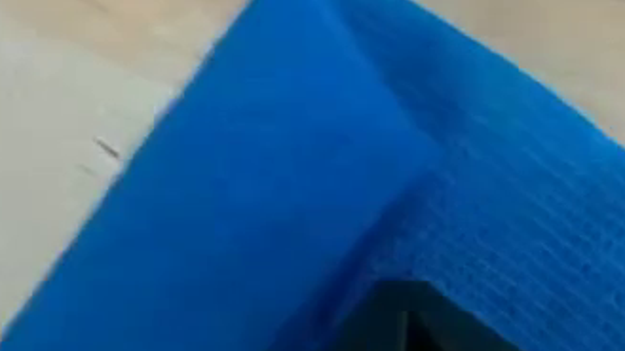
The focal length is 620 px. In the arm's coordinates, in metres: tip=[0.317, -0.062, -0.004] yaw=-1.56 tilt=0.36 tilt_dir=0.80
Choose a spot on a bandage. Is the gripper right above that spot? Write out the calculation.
Bandage: at (527, 198)
Spot straight below the gripper: (411, 294)
Offset right in the picture ≈ 0.020 m
Offset up in the picture ≈ 0.019 m
Picture right, in the arm's axes = (cos(yaw), sin(yaw)) = (cos(-1.56), sin(-1.56)) = (0.011, -1.000)
Picture up, in the arm's axes = (-sin(yaw), cos(yaw)) = (1.000, 0.011)
Move = offset right * picture right + offset up * picture up = 0.020 * (0.011, -1.000) + 0.019 * (1.000, 0.011) = (0.019, -0.020) m
Goal = tip + move = (0.317, -0.062) + (0.019, -0.020) = (0.336, -0.082) m
Distance to move = sqrt(0.019^2 + (-0.020)^2) = 0.028 m
Lined up (within 0.02 m)? 0.028 >= 0.02, so no
